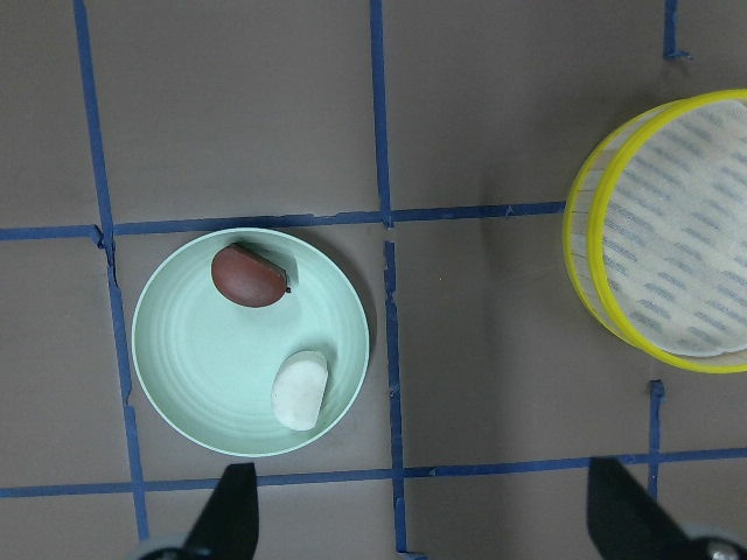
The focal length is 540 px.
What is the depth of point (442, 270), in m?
0.481
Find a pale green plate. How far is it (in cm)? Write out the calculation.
Pixel: (208, 355)
Edge pixels: (132, 343), (368, 343)
Apparent span = 368 - 132 = 236 px
Real span ≈ 20.0 cm
Distance = focal length * real span / apparent span = 540 * 20.0 / 236 = 45.8 cm
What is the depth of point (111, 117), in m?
0.456
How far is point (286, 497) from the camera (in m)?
0.511
